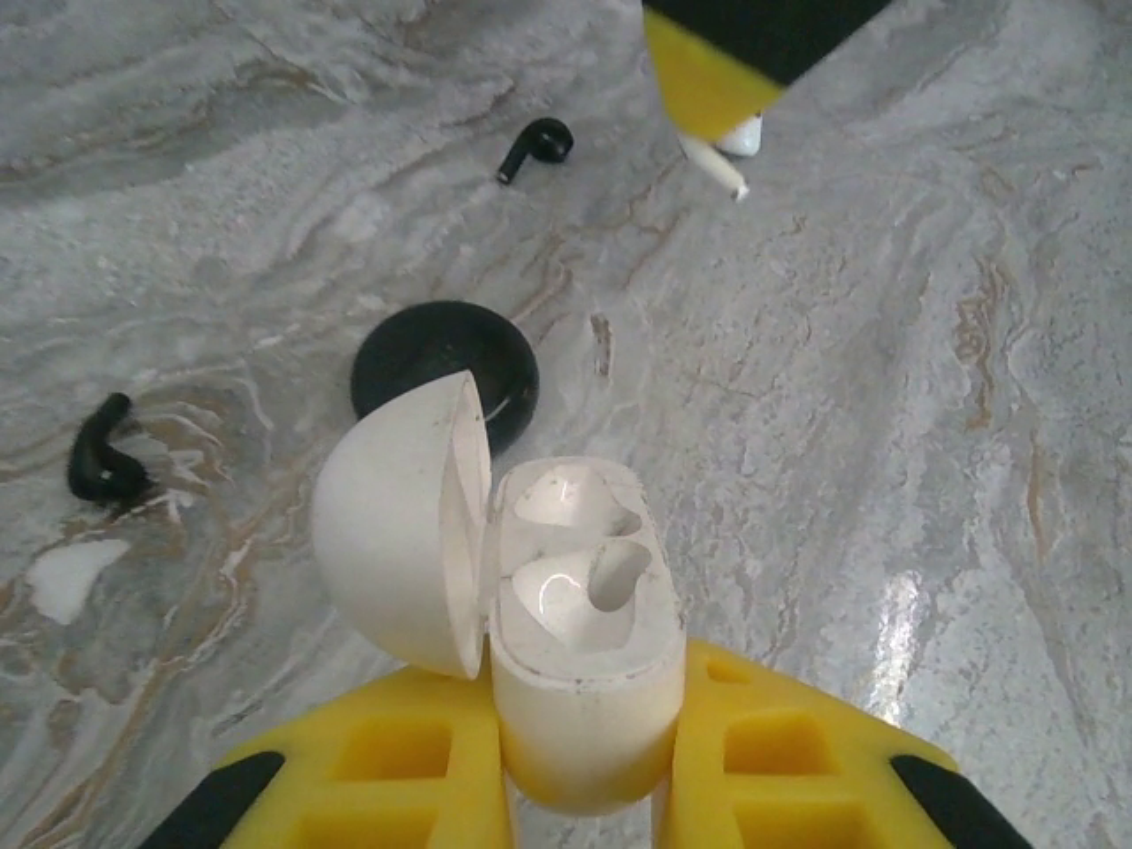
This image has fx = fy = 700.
Q: If someone slid the black earbud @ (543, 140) over to the lid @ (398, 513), would it travel up or down in the frame?
A: Down.
Q: Is the lid farther from or closer to the camera than the black earbud? State which.
A: Closer.
Q: Is the lid too big across to fit between gripper fingers set to 2 inches?
A: No.
